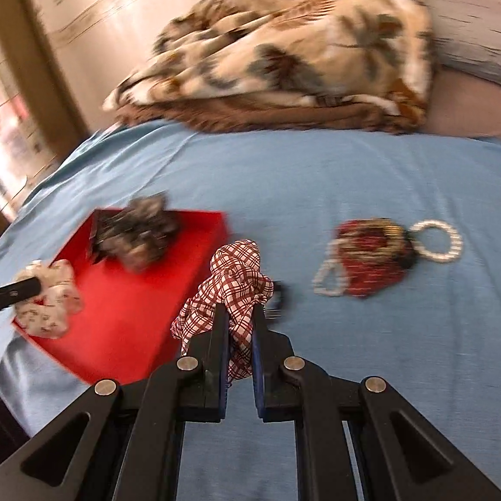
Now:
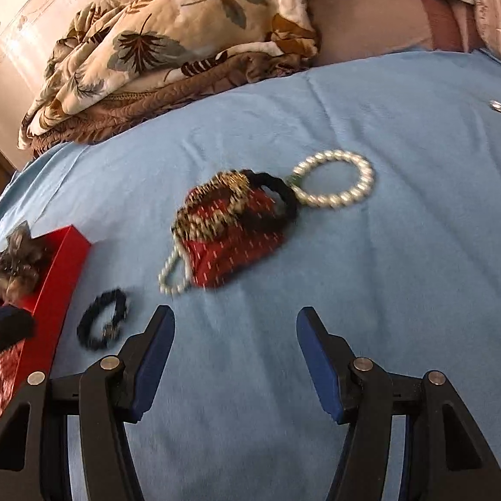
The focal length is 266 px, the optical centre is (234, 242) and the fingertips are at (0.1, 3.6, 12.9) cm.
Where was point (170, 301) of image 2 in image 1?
[326, 300]
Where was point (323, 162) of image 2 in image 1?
[430, 227]
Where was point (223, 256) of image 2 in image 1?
[377, 279]
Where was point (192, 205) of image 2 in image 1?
[356, 235]
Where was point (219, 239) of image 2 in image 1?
[375, 266]
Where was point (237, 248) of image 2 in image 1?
[385, 275]
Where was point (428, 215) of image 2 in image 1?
[487, 282]
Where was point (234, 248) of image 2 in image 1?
[385, 275]
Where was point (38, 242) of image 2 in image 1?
[171, 215]
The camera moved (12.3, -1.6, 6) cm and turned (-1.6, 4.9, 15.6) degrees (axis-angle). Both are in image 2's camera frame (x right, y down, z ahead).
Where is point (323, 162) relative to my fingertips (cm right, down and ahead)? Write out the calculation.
Match in image 1: (430, 227)
Lens distortion: too large to triangulate
Depth by eye ≈ 21.4 cm
Right of the camera ≈ 7.7 cm
Down from the camera ≈ -6.9 cm
From the fingertips = (right, down, depth) - fingertips = (7.7, -6.9, 21.4) - (0.1, 3.6, 12.9) = (7.6, -10.5, 8.5) cm
Would closing now pinch that exact spot? no
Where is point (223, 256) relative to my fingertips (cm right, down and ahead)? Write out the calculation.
Match in image 1: (377, 279)
Lens distortion: too large to triangulate
Depth by eye ≈ 17.1 cm
Right of the camera = (x - centre x) * depth / focal length = (223 - 234) * 17.1 / 266 = -0.7 cm
Down from the camera = (y - centre y) * depth / focal length = (256 - 242) * 17.1 / 266 = 0.9 cm
From the fingertips = (right, down, depth) - fingertips = (-0.7, 0.9, 17.1) - (0.1, 3.6, 12.9) = (-0.8, -2.7, 4.2) cm
Would closing now pinch that exact spot? no
